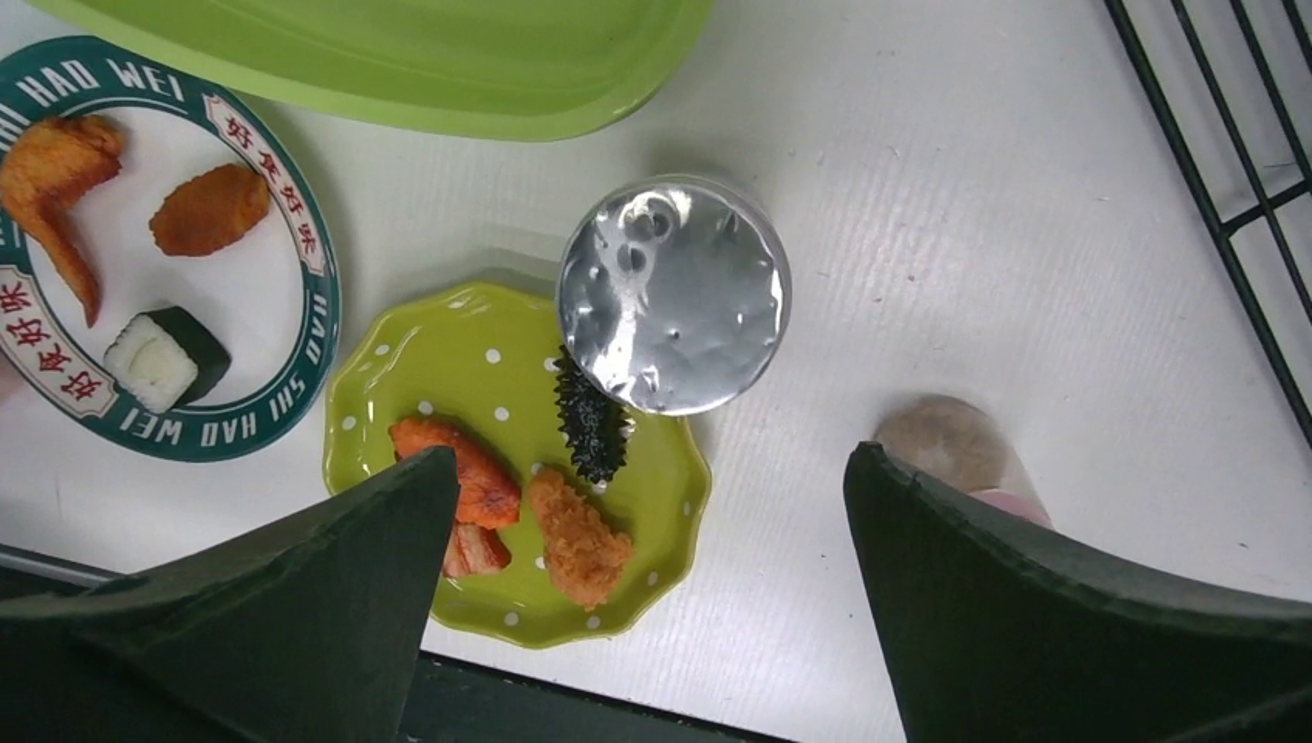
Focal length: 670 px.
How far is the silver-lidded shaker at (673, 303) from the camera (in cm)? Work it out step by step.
Physical span ≈ 5.7 cm
Edge pixels: (673, 175), (673, 415)
Apparent span = 415 - 175 = 240 px
Distance = focal length × physical span / apparent span = 670 × 5.7 / 240 = 15.9 cm
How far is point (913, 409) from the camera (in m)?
0.31
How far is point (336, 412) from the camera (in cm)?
32.8
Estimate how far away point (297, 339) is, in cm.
33.2
